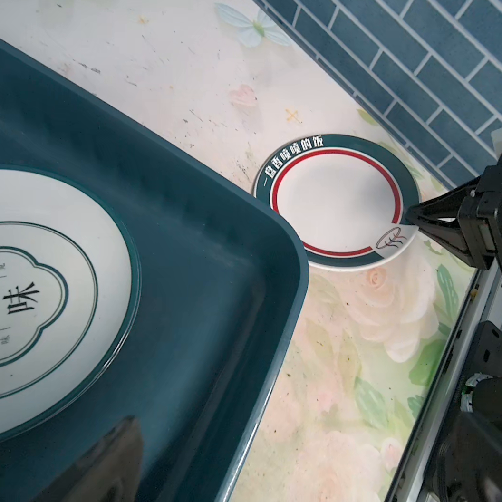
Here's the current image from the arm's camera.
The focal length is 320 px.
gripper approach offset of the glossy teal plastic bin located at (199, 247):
8.1 in
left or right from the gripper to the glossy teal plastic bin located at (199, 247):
Left
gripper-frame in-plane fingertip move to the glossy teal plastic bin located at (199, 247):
Left 3.5 in; down 1.9 in
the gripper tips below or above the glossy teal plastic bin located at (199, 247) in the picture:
Below
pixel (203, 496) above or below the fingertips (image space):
Below
